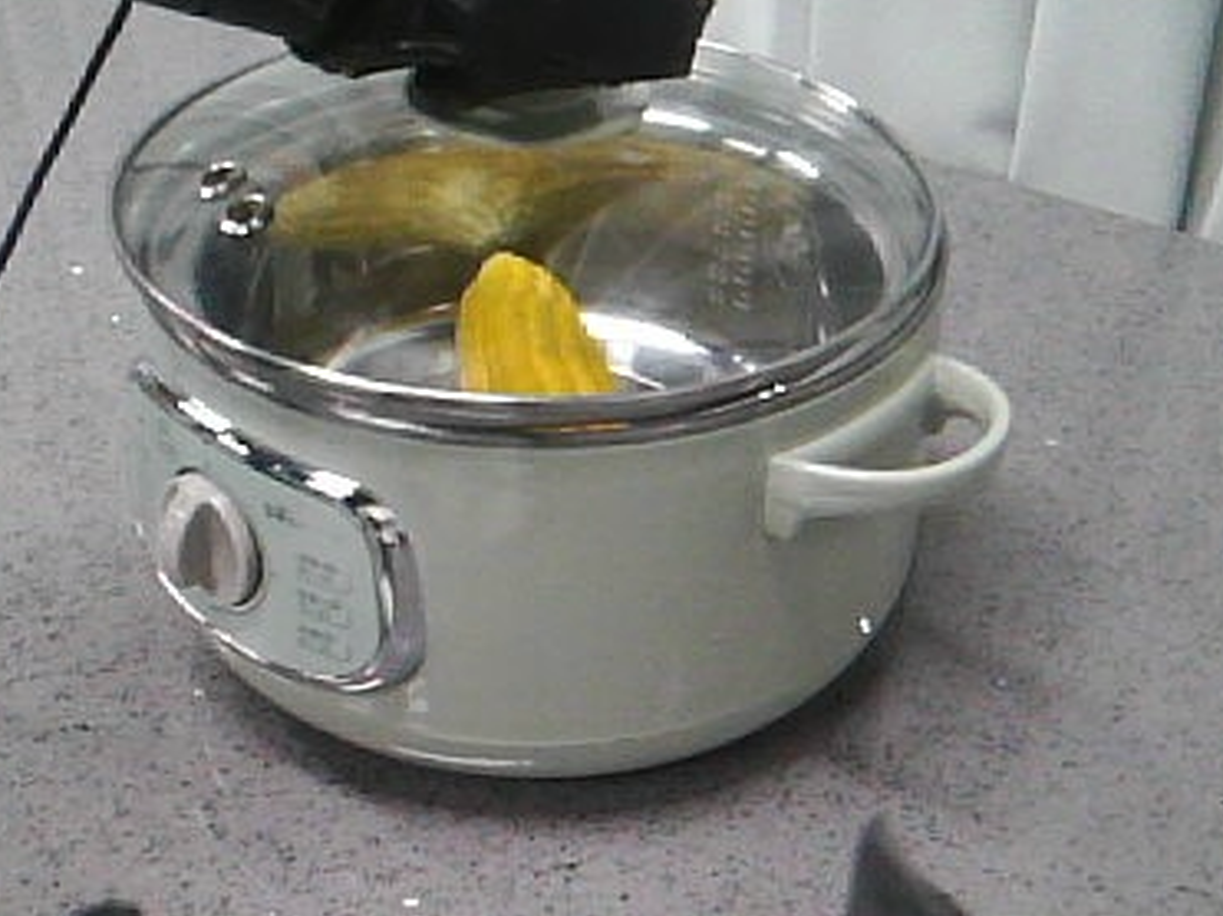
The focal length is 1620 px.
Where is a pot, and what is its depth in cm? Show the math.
Pixel: (492, 584)
Edges: (141, 429), (1005, 396)
Size in the image = √((1005 - 141)² + (429 - 396)²) = 865 px
Actual size ≈ 23.1 cm
Distance from the camera = focal length × actual size / size in the image = 1620 × 23.1 / 865 = 43.3 cm
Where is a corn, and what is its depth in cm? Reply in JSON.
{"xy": [522, 341], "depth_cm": 50.9}
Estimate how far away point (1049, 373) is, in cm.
66.0
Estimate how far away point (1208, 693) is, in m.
0.510
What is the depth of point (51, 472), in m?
0.617
